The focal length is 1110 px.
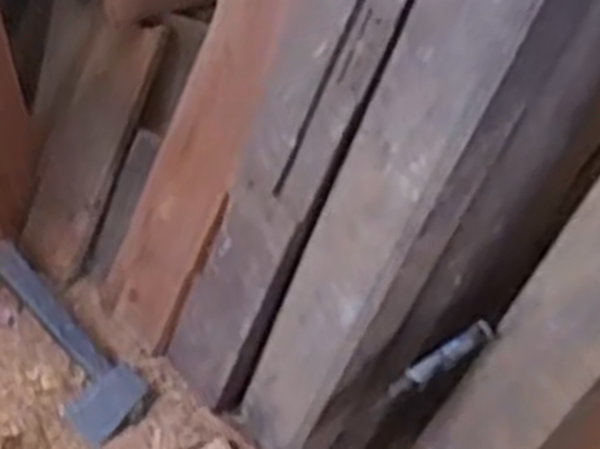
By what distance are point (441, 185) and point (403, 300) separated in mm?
193

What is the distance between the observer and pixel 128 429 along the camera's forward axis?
148.5cm

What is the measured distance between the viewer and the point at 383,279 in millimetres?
1196

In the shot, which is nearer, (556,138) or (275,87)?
(556,138)

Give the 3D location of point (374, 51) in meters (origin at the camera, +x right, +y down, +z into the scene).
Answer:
(0.073, -0.170, 1.111)

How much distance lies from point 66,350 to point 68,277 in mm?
135

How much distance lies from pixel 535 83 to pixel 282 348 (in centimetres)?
51.0

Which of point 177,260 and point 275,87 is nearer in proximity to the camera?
point 275,87

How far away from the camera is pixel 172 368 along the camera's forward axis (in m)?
1.525

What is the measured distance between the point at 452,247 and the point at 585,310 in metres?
0.152

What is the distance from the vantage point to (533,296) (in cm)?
115.0

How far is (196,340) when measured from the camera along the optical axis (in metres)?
1.459

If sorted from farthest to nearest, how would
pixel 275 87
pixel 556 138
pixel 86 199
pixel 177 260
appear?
pixel 86 199, pixel 177 260, pixel 275 87, pixel 556 138

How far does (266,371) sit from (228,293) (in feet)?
0.374

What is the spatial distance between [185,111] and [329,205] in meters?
0.251

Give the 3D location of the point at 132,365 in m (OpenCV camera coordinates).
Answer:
(-0.233, 0.197, 1.530)

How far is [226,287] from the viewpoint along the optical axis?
4.536 ft

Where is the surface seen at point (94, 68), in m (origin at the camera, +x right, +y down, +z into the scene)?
(-0.300, -0.227, 1.603)

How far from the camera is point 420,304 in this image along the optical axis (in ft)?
4.139

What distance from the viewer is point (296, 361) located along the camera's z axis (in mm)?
1360

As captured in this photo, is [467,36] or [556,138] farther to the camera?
[556,138]

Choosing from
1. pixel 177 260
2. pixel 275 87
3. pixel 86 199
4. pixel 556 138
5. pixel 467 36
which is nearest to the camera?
pixel 467 36

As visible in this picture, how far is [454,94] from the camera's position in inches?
40.69
